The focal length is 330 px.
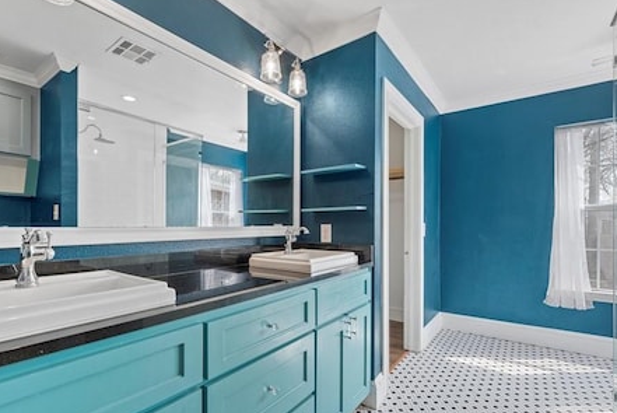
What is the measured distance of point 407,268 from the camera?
317cm

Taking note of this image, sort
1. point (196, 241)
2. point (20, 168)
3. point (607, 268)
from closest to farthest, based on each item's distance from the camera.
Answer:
point (20, 168) < point (196, 241) < point (607, 268)

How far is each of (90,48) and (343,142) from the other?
1.50 meters

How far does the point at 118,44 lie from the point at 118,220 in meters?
0.74

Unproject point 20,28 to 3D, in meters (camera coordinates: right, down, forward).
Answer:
(-0.98, -0.60, 1.07)

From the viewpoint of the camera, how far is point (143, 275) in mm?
1347

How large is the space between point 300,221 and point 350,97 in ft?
2.95

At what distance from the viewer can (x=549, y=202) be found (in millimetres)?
3294

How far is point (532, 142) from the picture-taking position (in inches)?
133

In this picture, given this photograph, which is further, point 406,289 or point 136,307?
point 406,289

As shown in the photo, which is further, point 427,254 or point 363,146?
point 427,254

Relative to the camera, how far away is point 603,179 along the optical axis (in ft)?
10.3

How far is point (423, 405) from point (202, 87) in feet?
7.55

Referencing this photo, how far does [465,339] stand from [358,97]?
2.60 m

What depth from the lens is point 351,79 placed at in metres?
2.28

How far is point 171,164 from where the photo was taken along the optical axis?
1.56m

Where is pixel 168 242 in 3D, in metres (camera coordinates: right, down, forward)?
(-0.68, 0.18, 1.55)

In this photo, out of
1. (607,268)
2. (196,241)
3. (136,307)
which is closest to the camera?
(136,307)

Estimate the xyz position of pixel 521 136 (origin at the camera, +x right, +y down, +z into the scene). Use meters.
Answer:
(1.99, -0.65, 3.44)

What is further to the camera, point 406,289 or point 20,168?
point 406,289

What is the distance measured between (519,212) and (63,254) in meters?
3.69

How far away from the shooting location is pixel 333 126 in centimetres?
234

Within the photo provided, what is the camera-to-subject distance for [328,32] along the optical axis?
7.82 feet
